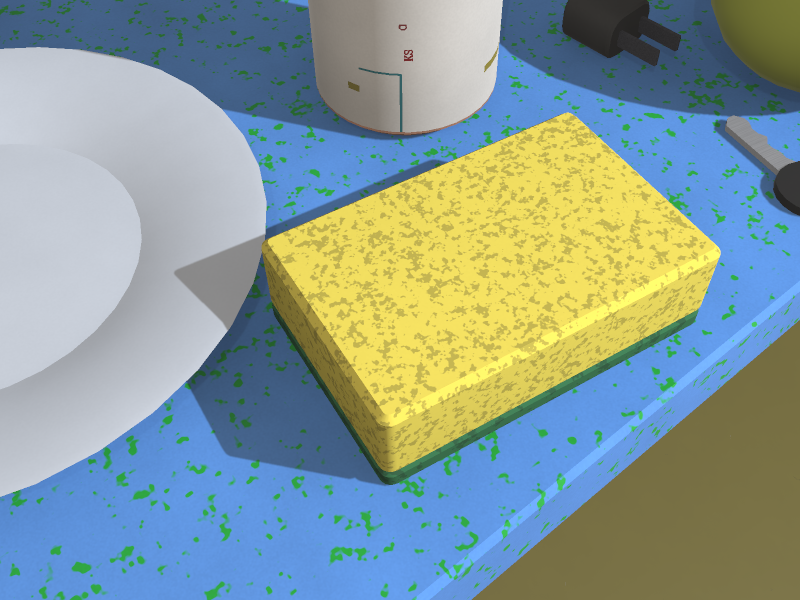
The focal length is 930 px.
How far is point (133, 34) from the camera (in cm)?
36.6
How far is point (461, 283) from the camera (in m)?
0.242
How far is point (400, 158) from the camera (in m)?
0.319
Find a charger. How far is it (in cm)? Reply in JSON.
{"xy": [617, 28], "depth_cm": 34.0}
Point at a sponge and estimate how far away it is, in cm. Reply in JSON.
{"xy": [483, 290], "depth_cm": 24.1}
